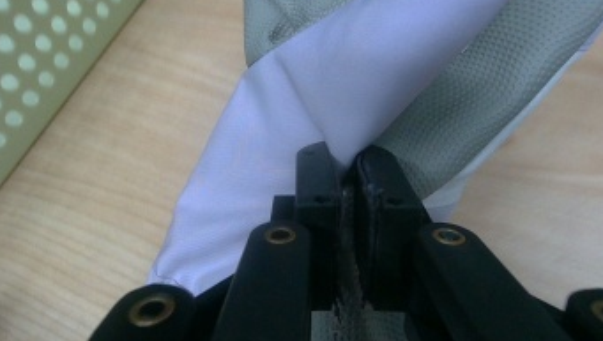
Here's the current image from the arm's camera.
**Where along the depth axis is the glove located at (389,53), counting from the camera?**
0.082 m

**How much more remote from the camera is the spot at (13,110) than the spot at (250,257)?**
0.153 m

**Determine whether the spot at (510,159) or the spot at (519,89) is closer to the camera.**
the spot at (519,89)

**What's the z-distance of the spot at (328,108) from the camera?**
0.095 m

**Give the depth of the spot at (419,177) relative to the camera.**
0.098 m

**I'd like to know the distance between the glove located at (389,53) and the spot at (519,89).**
0.039 m

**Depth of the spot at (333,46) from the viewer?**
0.089 m

